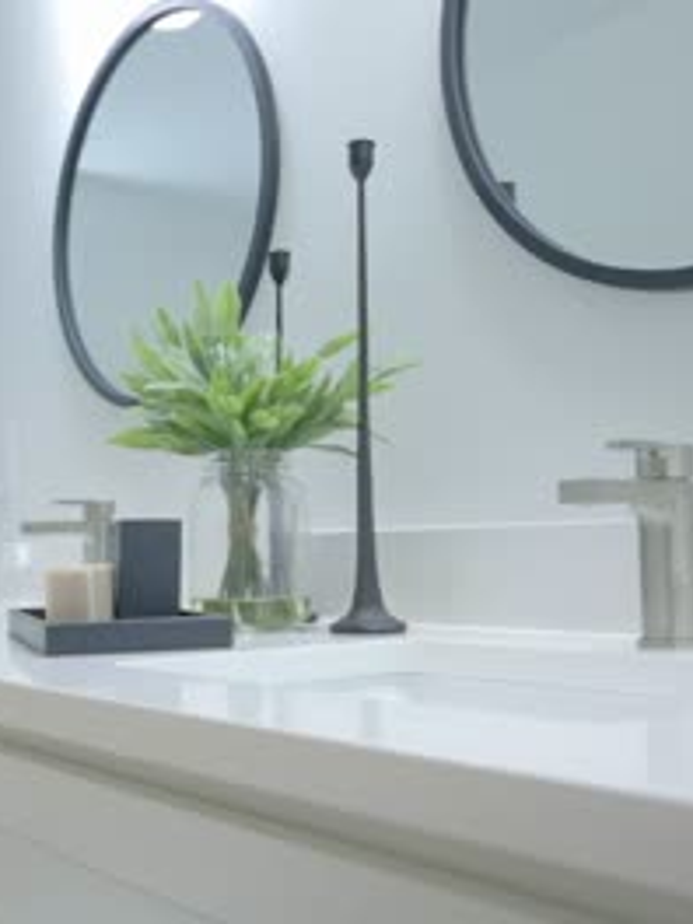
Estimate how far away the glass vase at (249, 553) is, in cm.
113.1
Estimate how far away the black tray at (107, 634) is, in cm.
89.6
